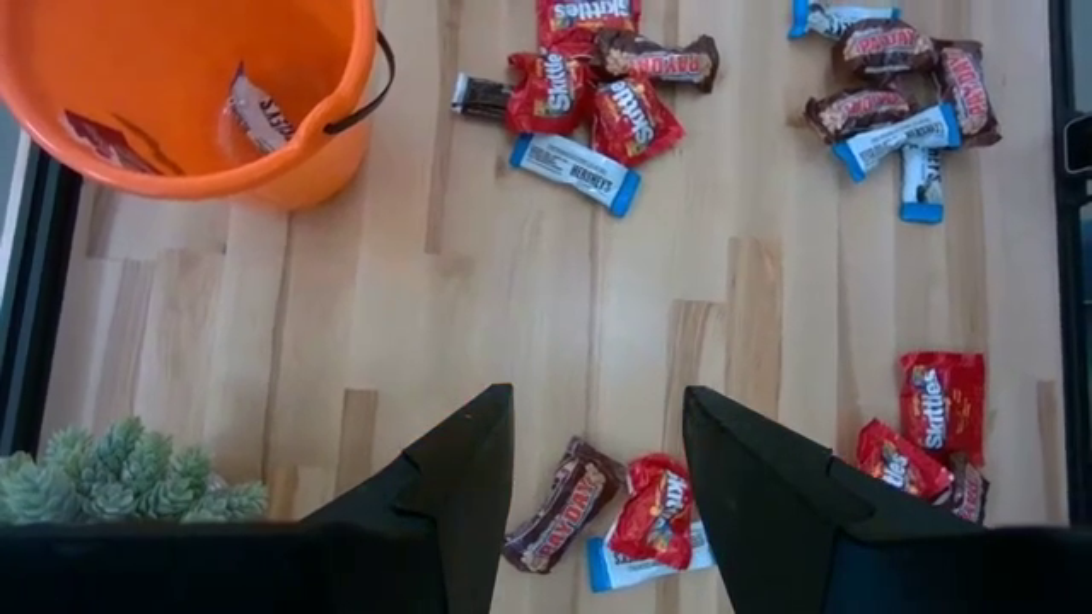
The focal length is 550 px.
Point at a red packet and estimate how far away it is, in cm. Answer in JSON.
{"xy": [942, 398], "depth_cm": 40.3}
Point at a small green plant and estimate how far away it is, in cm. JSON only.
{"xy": [115, 478], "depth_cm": 27.1}
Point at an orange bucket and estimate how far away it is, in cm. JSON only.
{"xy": [120, 69], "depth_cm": 30.0}
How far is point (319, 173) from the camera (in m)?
0.318
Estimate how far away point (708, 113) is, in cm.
41.9
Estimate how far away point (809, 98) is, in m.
0.413
